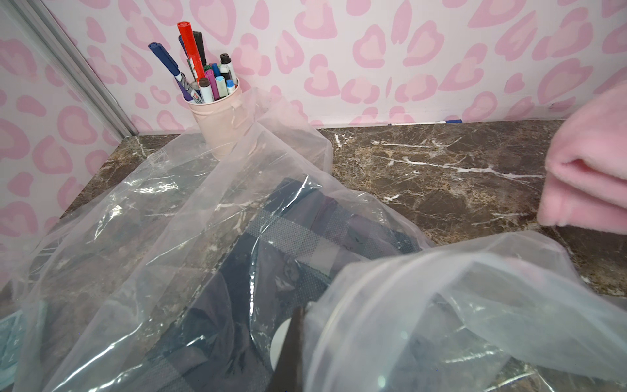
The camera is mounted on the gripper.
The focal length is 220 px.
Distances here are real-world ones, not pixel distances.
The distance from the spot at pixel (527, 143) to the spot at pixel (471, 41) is 19.7cm.
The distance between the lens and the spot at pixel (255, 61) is 41.4cm.
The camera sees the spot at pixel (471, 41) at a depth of 37.1cm.
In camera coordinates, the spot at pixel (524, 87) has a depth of 41.6cm.
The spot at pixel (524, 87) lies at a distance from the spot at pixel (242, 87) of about 54.6cm.
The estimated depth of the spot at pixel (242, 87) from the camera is 45.0cm.
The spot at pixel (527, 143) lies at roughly 39.2cm from the camera.
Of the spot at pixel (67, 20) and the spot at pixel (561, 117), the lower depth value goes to the spot at pixel (67, 20).
